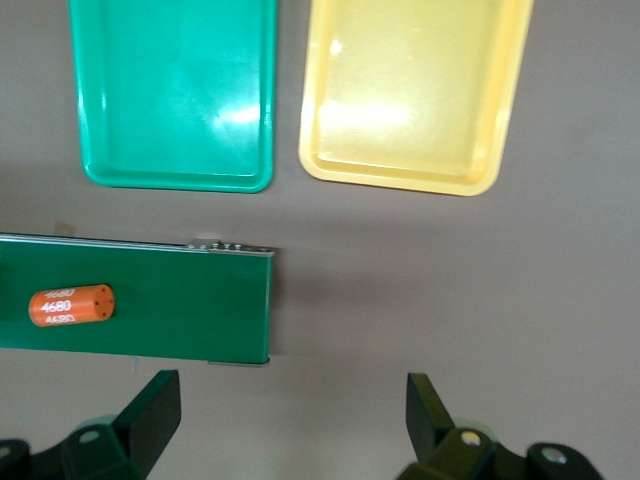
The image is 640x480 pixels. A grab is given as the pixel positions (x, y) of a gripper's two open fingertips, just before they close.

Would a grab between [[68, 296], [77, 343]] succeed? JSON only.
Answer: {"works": false, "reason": "finger_hits_object"}

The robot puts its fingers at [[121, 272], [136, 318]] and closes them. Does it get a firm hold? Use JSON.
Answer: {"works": false, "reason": "misses"}

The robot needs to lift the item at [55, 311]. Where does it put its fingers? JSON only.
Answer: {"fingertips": [[70, 276], [81, 326]]}

